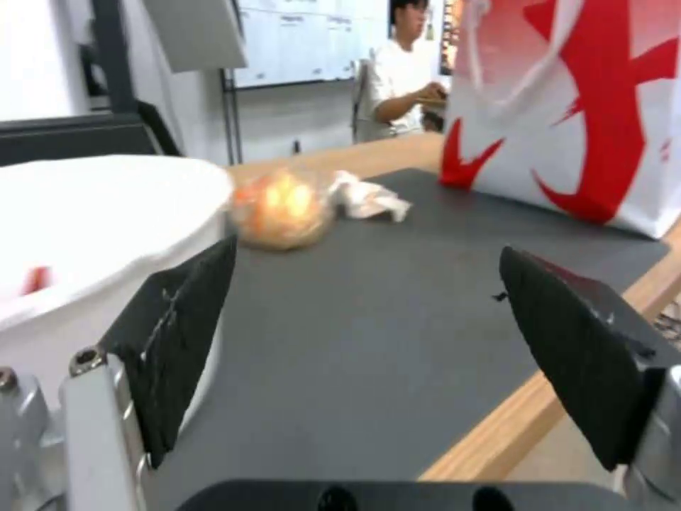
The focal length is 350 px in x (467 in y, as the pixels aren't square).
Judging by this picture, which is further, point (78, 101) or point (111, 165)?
point (78, 101)

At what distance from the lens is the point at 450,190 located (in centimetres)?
54.9

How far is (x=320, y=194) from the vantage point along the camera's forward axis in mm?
400

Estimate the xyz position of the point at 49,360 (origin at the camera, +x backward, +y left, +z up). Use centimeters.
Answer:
(-13.0, 11.1, -3.0)

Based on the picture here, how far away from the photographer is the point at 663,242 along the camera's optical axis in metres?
0.380

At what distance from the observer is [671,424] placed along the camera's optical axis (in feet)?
0.225

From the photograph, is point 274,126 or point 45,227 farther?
point 274,126

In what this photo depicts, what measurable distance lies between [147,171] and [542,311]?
0.931 ft

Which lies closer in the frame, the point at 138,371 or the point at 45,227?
the point at 138,371

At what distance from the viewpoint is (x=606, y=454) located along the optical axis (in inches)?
3.24

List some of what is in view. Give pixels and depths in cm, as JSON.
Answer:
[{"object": "bowl", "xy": [107, 213], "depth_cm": 27.9}]

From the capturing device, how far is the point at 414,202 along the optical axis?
50.5cm

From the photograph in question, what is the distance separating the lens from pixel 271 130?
305.3 cm

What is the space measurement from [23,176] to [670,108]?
583mm

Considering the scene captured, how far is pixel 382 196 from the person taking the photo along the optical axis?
452 mm

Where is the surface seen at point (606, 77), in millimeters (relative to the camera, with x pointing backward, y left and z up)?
(-353, -277, 140)

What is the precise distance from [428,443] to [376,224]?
0.267 meters

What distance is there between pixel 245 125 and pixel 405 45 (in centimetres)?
139.5
